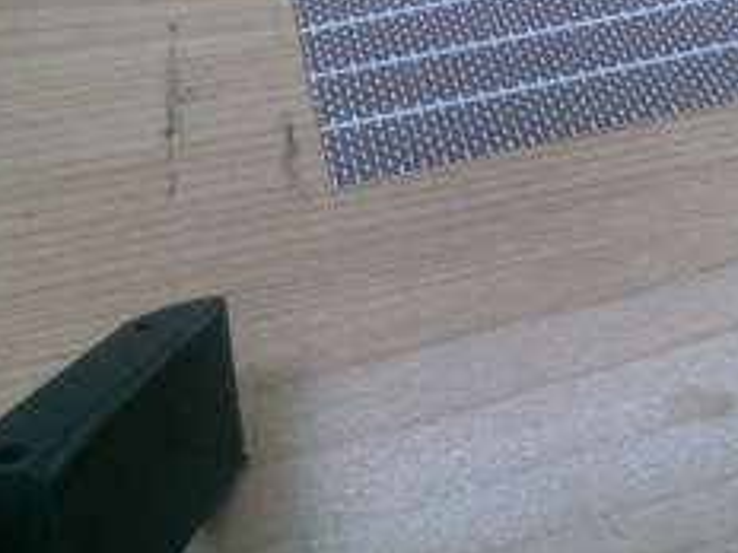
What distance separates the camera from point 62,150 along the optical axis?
0.439 feet

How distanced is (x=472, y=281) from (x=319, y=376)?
2.8 cm

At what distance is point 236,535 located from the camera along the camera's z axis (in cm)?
9.8

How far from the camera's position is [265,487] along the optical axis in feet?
0.328

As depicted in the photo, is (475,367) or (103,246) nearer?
(475,367)

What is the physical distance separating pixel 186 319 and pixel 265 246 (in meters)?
0.037

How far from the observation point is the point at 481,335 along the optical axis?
0.343 feet

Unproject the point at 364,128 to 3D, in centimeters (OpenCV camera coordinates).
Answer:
(0.0, -2.7, 12.6)

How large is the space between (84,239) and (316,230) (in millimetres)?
39

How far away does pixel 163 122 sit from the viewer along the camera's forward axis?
13.3 centimetres

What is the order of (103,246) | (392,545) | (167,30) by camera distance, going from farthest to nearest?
1. (167,30)
2. (103,246)
3. (392,545)

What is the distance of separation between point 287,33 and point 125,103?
33 mm

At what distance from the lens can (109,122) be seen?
0.135 metres

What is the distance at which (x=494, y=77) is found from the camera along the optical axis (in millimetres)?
126

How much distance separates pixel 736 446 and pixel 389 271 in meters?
0.058

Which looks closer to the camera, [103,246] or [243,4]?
[103,246]

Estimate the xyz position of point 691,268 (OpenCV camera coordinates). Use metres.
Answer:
(0.051, -0.001, 0.103)

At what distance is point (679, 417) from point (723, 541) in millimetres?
17

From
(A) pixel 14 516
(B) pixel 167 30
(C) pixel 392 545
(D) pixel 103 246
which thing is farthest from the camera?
(B) pixel 167 30

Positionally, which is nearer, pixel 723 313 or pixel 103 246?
pixel 723 313

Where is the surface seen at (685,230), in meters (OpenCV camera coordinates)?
(0.052, -0.008, 0.106)

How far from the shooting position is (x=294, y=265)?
11.5 centimetres

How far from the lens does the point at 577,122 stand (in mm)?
119
